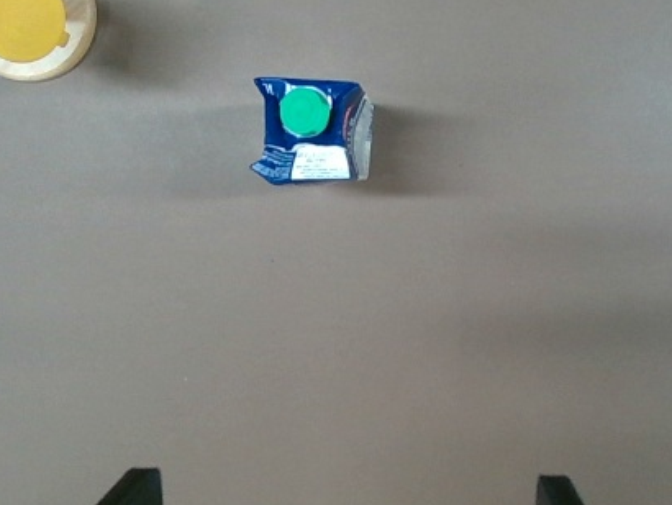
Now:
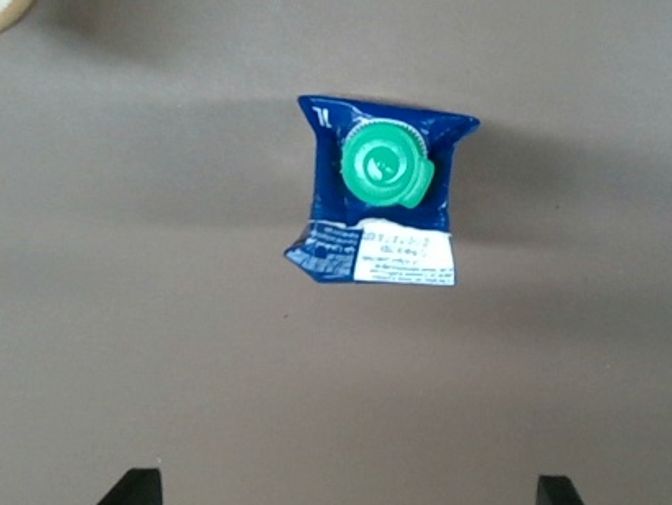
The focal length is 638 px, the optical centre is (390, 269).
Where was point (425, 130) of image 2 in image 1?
[327, 91]
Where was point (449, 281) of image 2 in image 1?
[347, 175]
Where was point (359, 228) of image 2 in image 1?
[294, 151]
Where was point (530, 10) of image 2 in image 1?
[426, 30]
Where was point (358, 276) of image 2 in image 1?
[294, 177]
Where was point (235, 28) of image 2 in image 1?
[224, 58]
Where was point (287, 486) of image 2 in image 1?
[282, 393]
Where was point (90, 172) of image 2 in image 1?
[129, 165]
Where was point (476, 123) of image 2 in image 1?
[356, 85]
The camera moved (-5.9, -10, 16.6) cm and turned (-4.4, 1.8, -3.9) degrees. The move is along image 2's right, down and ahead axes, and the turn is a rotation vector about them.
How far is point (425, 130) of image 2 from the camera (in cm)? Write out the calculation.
In image 1: (327, 91)
Lens distortion: small
Corrected for the turn = (327, 91) rotated by (4.4, -1.8, 3.9) degrees = (319, 32)
Disparity in x = 319 - 425 = -106 px
Pixels from centre = 319 - 390 = -71 px
Depth = (focal length * move right - pixels from centre * move ahead) / disparity = (638 * (-5.9) - (-71) * 16.6) / (-106) = (-3764.2 - (-1178.6)) / (-106) = -2585.6 / (-106) = 24.4 cm
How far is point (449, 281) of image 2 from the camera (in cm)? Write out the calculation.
In image 1: (347, 175)
Lens distortion: small
Corrected for the turn = (347, 175) rotated by (4.4, -1.8, 3.9) degrees = (334, 121)
Disparity in y = 121 - 281 = -160 px
Pixels from centre = 121 - 269 = -148 px
Depth = (focal length * move down - pixels from centre * move ahead) / disparity = (638 * (-10) - (-148) * 16.6) / (-160) = (-6380 - (-2456.8)) / (-160) = -3923.2 / (-160) = 24.5 cm
